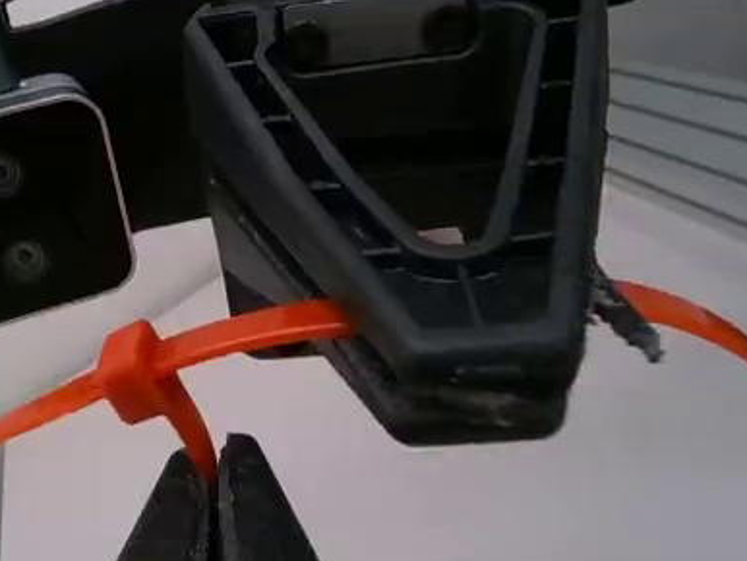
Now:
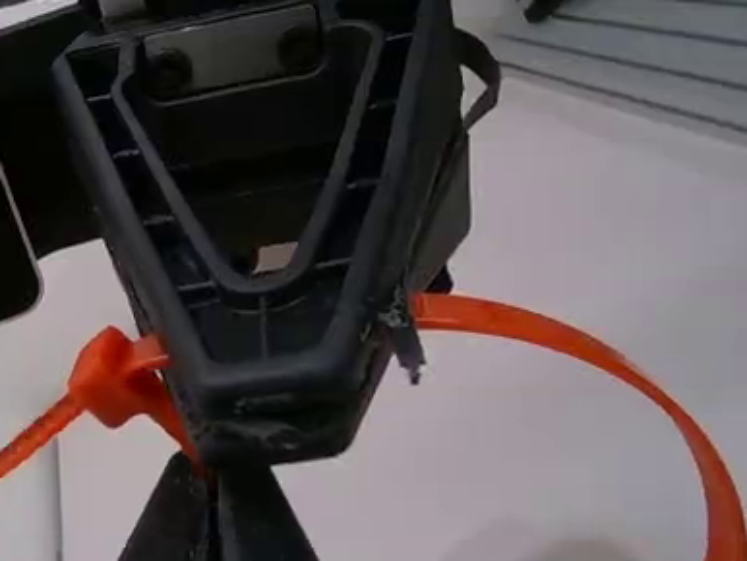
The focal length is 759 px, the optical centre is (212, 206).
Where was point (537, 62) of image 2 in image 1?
hidden
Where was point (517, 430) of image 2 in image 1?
[480, 481]
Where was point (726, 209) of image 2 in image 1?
[697, 287]
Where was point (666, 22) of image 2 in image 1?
[652, 102]
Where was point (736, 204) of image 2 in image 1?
[707, 283]
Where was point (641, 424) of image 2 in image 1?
[603, 486]
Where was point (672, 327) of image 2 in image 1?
[638, 395]
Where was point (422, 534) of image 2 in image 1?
out of view
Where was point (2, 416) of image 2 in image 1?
out of view
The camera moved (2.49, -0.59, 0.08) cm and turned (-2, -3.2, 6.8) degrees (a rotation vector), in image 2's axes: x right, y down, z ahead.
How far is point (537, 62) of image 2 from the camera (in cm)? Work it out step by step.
In image 1: hidden, so can't triangulate
Estimated depth: about 76.4 cm
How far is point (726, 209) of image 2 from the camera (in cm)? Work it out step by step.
In image 1: (697, 287)
Lens distortion: too large to triangulate
Estimated depth: about 51.4 cm
